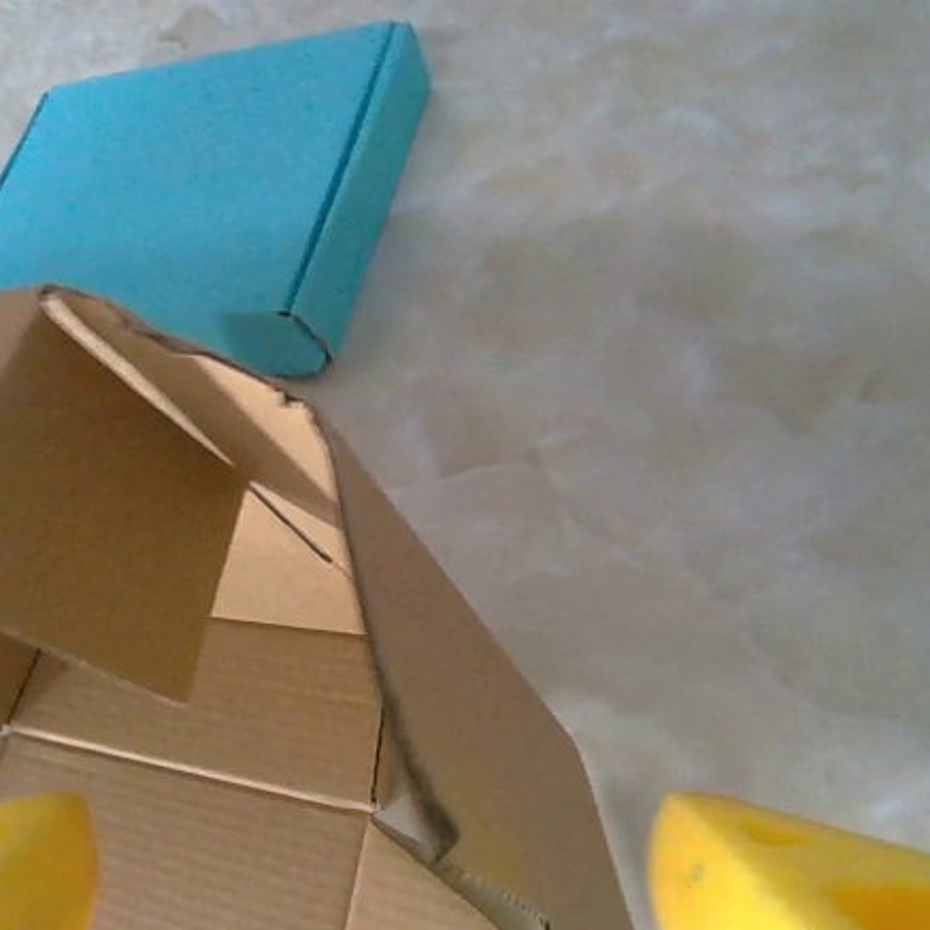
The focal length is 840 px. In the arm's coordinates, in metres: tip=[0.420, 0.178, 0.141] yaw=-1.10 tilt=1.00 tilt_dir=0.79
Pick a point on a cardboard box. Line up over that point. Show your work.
Cardboard box: pixel (15, 511)
Spot straight below the gripper: (604, 892)
Error right in the image: about -0.047 m
Error up in the image: about 0.044 m
Image right, in the arm's axes = (cos(yaw), sin(yaw)) = (cos(-1.10), sin(-1.10)) = (0.454, -0.891)
Image up, in the arm's axes = (-sin(yaw), cos(yaw)) = (0.891, 0.454)
Move = error right * image right + error up * image up = -0.047 * (0.454, -0.891) + 0.044 * (0.891, 0.454) = (0.018, 0.062) m
New position = tip + move = (0.420, 0.178) + (0.018, 0.062) = (0.438, 0.240) m
Distance to move = sqrt(0.018^2 + 0.062^2) = 0.065 m
Lined up before the move (within 0.02 m)? 0.065 >= 0.02, so no
